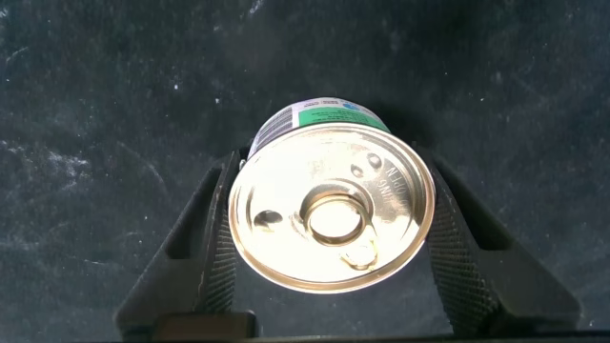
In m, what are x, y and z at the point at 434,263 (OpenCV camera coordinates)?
(0.043, 0.029, 0.097)

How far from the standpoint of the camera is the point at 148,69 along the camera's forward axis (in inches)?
4.13

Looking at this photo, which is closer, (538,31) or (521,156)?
(538,31)

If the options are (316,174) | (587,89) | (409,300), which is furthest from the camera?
(409,300)

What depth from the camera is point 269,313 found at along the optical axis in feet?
0.544

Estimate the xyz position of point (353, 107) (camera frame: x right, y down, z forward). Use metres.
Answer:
(0.018, -0.021, 0.104)

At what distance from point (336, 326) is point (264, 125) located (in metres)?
0.125

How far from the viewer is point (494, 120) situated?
12.1cm

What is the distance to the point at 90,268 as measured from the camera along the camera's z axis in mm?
144

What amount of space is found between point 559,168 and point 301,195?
0.119 meters

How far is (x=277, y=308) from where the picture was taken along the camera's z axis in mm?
164

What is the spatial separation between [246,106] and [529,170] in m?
0.123

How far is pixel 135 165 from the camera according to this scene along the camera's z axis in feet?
0.398

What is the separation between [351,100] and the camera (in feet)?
0.375

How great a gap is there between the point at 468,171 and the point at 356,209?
6.8 cm

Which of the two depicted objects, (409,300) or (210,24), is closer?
(210,24)

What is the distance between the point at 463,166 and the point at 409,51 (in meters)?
0.055

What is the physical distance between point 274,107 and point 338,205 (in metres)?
0.045

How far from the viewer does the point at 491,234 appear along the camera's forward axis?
0.080 m

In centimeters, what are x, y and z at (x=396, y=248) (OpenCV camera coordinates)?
(3.3, 2.6, 10.3)

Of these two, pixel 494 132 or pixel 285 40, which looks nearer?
pixel 285 40

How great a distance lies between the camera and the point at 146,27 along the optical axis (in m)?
0.099

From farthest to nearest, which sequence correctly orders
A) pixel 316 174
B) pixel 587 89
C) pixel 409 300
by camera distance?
pixel 409 300
pixel 587 89
pixel 316 174
